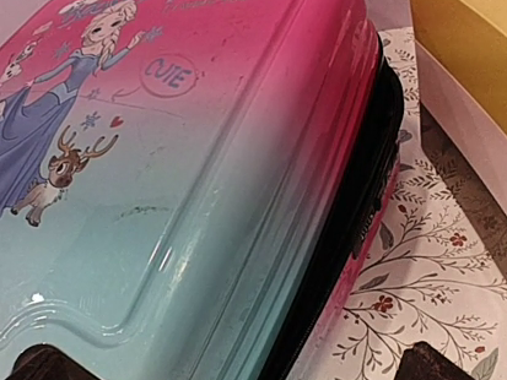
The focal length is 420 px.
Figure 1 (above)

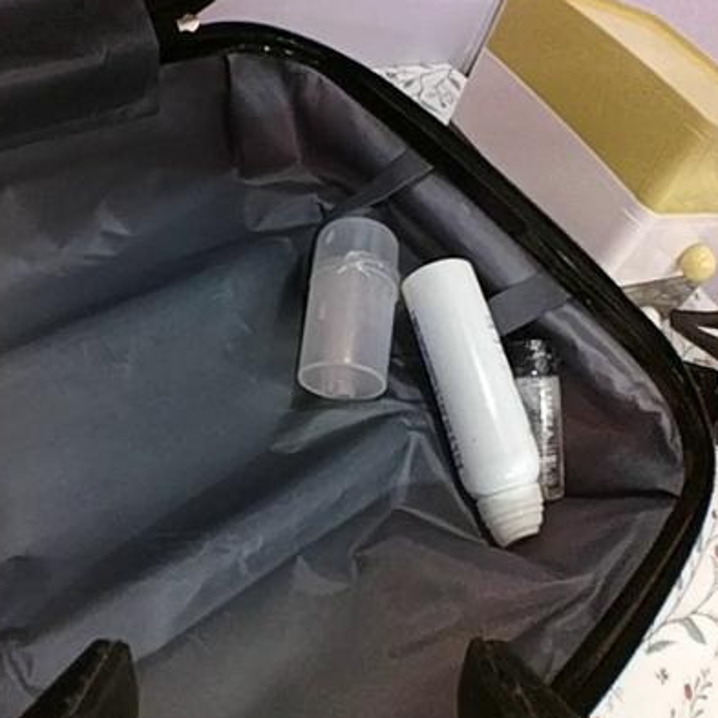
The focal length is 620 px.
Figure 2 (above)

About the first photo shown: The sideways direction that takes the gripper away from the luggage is right.
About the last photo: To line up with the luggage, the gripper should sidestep left.
